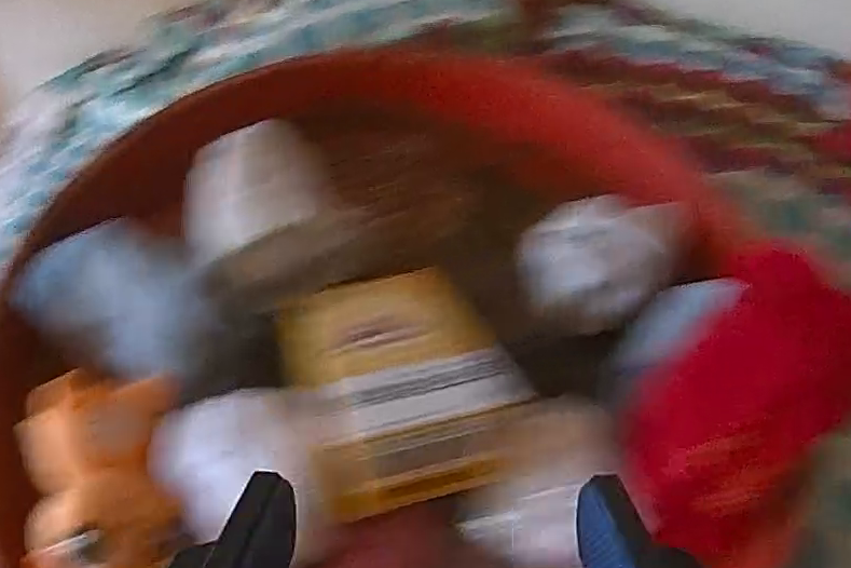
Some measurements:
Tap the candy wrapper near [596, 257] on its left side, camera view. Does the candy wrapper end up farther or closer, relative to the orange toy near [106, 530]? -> Farther
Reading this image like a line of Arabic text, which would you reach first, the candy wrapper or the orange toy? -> The candy wrapper
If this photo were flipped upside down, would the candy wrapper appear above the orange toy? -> No
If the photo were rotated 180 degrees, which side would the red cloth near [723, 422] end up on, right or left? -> Left
